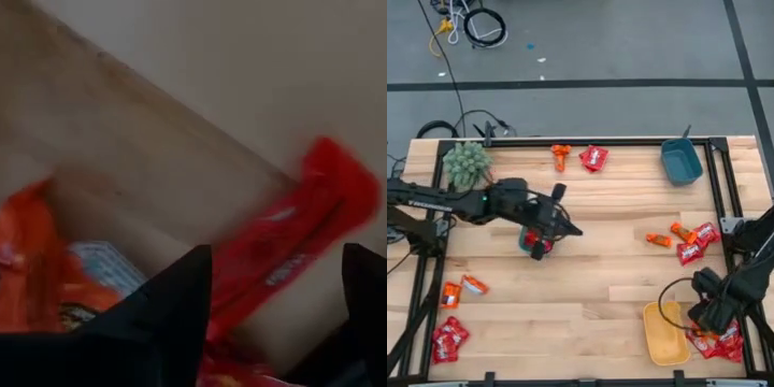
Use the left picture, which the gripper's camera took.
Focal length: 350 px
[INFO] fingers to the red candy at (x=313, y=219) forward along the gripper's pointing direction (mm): 11
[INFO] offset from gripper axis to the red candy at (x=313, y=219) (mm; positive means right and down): [13, -7]
